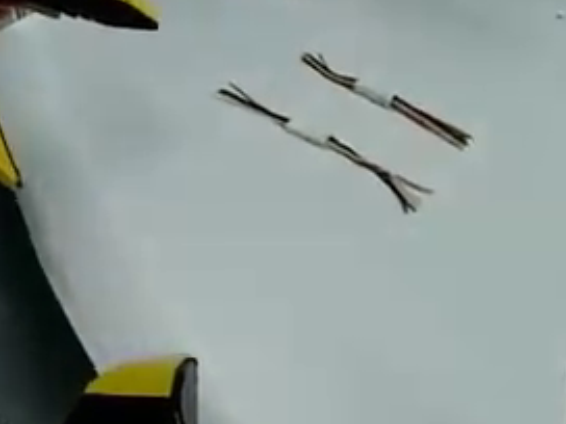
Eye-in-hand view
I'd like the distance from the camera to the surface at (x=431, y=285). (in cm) approx. 21.9 cm
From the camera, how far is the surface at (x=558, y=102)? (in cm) approx. 31.4 cm
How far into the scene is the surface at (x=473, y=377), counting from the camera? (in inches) approx. 7.3 in
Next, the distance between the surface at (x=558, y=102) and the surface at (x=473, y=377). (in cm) approx. 26.2 cm
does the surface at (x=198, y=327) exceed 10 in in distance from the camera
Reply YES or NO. NO
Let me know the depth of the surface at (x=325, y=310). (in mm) approx. 216 mm
